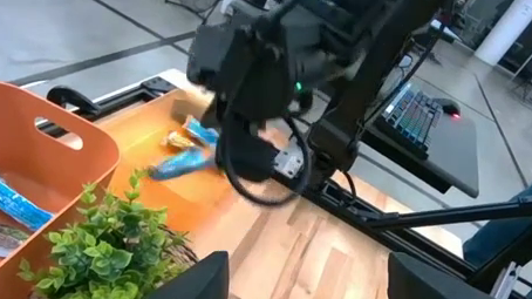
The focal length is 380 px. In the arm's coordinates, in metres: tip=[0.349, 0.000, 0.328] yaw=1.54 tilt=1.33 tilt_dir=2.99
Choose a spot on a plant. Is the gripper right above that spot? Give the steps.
Plant: at (115, 257)
Going straight down, the gripper lands: below the image
Error right in the image ≈ -0.065 m
Error up in the image ≈ 0.136 m
Image right, in the arm's axes = (cos(yaw), sin(yaw)) = (cos(1.54), sin(1.54)) = (0.031, 1.000)
Image up, in the arm's axes = (-sin(yaw), cos(yaw)) = (-1.000, 0.031)
Move = error right × image right + error up × image up = -0.065 × (0.031, 1.000) + 0.136 × (-1.000, 0.031) = (-0.138, -0.061) m
New position = tip + move = (0.349, 0.000) + (-0.138, -0.061) = (0.211, -0.061) m
Length of the move = √((-0.138)² + (-0.061)²) = 0.151 m
Lined up (within 0.02 m)? 0.151 ≥ 0.02, so no
